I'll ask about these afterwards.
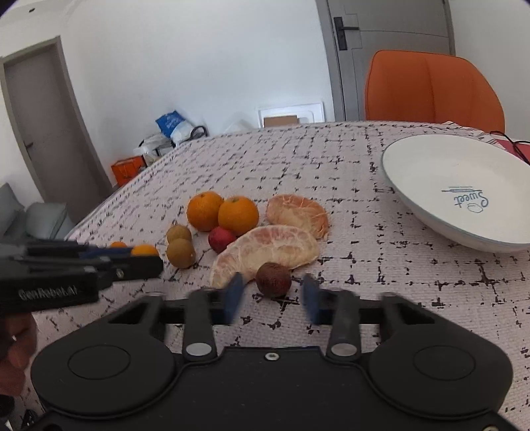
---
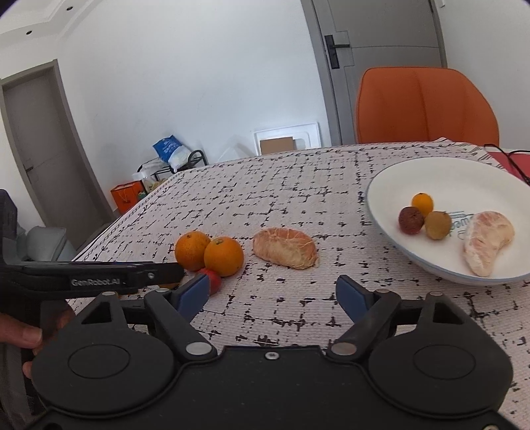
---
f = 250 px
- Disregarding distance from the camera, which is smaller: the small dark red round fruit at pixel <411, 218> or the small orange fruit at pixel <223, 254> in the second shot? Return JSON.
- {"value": "small dark red round fruit"}
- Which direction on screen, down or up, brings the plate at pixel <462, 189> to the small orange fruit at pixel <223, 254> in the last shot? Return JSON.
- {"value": "down"}
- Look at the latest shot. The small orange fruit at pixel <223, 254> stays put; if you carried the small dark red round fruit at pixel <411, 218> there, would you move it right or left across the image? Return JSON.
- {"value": "left"}
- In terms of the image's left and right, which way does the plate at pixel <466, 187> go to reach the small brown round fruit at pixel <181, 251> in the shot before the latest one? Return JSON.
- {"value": "left"}
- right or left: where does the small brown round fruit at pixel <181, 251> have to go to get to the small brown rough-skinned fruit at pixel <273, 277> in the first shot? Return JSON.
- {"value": "right"}
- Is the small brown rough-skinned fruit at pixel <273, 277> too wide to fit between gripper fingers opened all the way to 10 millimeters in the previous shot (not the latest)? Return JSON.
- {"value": true}
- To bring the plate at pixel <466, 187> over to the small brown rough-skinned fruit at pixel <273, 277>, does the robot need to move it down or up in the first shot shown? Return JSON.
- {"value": "down"}
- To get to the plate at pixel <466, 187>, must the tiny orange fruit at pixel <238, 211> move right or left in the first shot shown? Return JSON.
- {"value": "right"}
